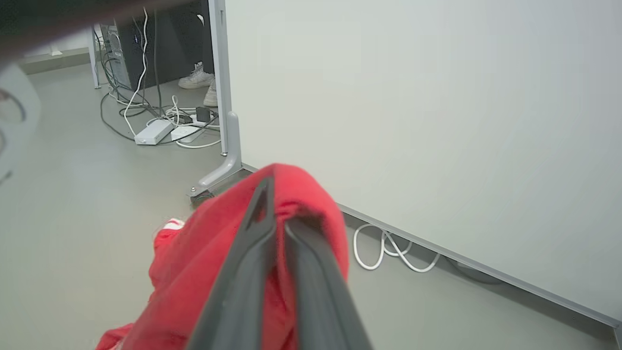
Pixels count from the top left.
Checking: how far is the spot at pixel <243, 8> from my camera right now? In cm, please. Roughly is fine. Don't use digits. sixty-seven centimetres
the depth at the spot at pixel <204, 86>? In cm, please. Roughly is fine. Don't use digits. one hundred eighty-one centimetres
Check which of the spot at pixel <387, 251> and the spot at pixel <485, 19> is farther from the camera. the spot at pixel <387, 251>
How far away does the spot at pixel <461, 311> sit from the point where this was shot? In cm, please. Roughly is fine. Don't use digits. sixty-four centimetres
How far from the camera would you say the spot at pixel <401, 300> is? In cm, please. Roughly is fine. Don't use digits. sixty-five centimetres
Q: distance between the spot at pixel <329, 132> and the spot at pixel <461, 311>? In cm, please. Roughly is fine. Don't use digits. forty-eight centimetres
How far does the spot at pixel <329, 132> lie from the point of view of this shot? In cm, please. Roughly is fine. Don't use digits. seventy centimetres
